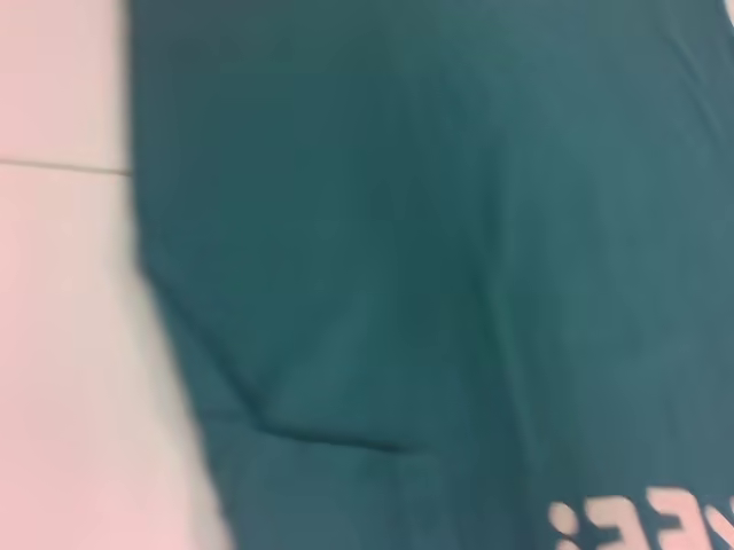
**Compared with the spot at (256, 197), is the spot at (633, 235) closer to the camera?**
No

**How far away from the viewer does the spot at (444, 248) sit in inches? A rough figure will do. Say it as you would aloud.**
Fifteen inches

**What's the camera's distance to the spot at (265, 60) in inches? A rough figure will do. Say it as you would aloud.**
Fifteen inches

